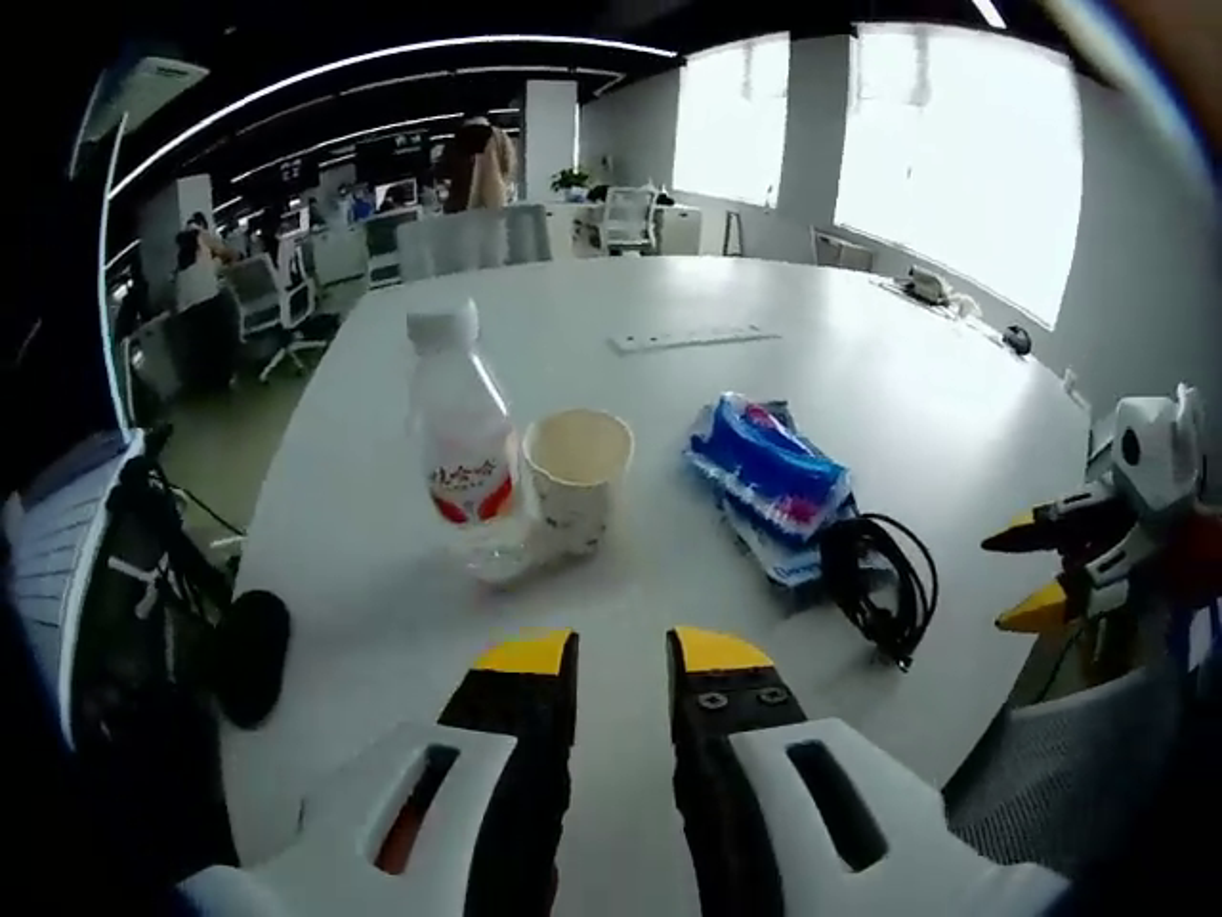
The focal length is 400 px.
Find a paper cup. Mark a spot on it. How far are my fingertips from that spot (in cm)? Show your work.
Where the fingertips would meet: pixel (614, 610), depth ≈ 12.4 cm
Paper cup: pixel (575, 449), depth ≈ 27.2 cm
Forward = object depth − fingertip depth = 27.2 − 12.4 = 14.8 cm
Right of the fingertips ≈ -2.9 cm
Down from the fingertips ≈ -5.4 cm
Total distance = √(forward² + right² + down²) = √(14.8² + (-2.9)² + (-5.4)²) = 16.0 cm
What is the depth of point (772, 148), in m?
2.577
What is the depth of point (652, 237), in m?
3.148
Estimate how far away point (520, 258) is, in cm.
101.1
